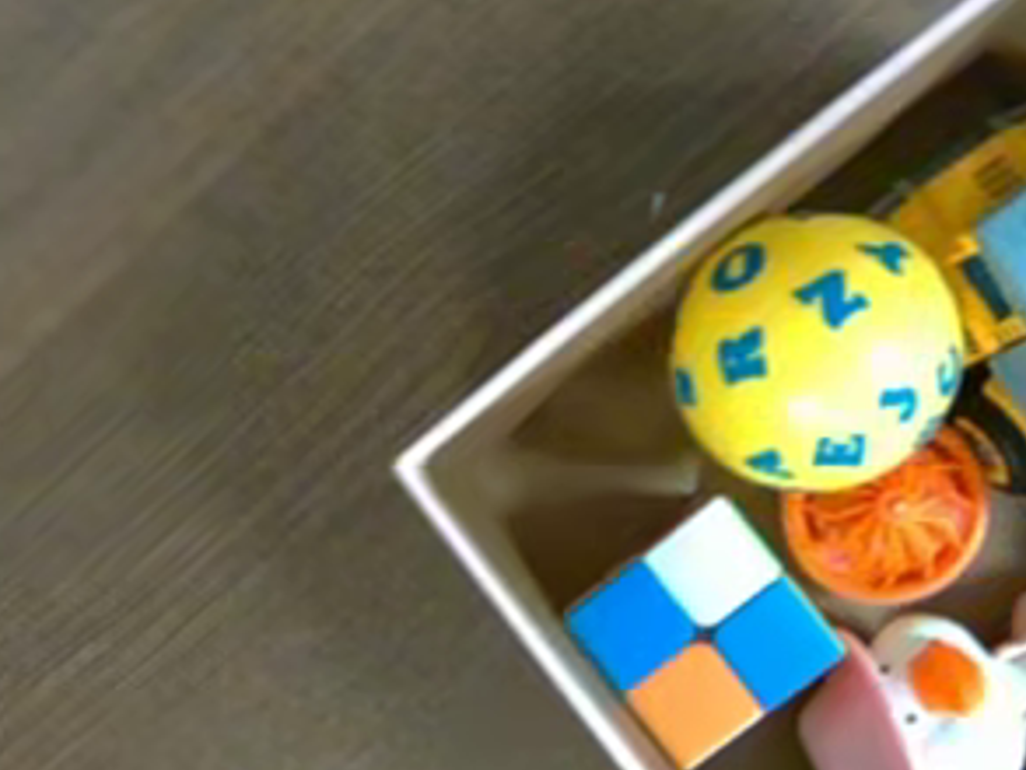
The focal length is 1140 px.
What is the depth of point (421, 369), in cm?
34.1
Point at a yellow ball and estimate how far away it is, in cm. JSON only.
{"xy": [814, 348], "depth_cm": 24.4}
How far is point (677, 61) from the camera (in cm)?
32.7
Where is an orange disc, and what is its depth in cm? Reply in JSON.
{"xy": [884, 537], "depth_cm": 29.6}
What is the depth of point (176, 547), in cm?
35.4
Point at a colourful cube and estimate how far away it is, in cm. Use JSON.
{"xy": [705, 635], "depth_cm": 28.1}
